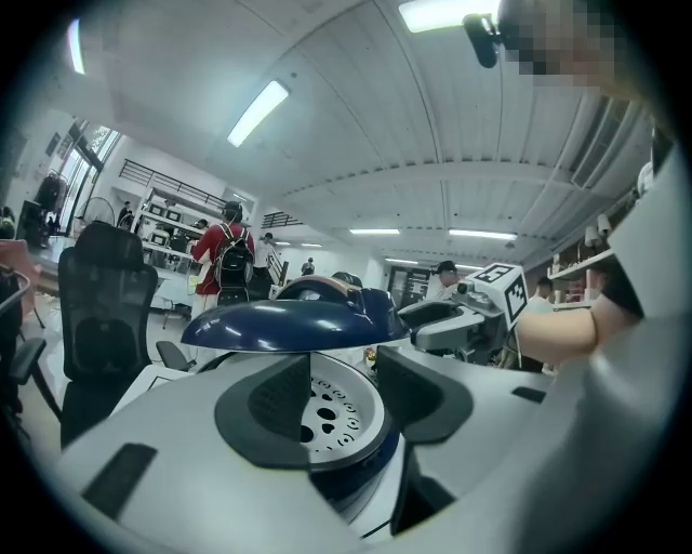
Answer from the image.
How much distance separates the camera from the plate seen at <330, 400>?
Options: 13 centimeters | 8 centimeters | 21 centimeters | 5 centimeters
21 centimeters
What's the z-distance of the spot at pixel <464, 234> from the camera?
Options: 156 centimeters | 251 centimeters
251 centimeters
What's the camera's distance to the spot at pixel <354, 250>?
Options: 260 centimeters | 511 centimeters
511 centimeters
